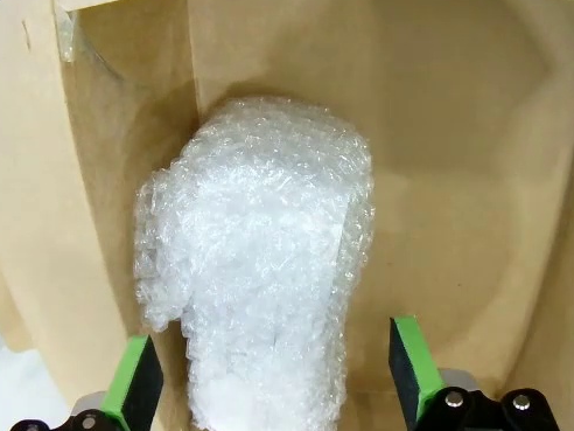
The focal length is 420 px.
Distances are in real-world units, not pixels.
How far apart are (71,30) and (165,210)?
0.060 meters

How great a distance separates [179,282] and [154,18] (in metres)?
0.098

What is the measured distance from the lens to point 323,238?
12.2 centimetres

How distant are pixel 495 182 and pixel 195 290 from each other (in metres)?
0.139

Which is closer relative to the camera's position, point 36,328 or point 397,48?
point 397,48

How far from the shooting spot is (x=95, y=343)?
165mm

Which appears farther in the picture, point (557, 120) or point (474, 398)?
point (557, 120)

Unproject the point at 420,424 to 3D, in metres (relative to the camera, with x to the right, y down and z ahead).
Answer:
(0.031, 0.048, 0.086)

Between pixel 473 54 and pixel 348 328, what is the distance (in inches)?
6.18

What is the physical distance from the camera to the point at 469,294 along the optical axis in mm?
209

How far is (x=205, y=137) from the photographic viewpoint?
0.136 metres

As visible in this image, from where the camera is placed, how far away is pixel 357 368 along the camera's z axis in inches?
9.66

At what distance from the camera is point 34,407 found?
3.869 feet

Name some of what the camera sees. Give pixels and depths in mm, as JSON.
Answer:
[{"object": "box", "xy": [474, 141], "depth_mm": 173}]

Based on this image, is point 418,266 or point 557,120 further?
point 418,266

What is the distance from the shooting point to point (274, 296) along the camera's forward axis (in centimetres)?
13.0

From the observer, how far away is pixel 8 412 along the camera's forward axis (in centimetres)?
105.1

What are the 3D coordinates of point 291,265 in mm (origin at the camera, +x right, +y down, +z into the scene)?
(1, 15, 125)
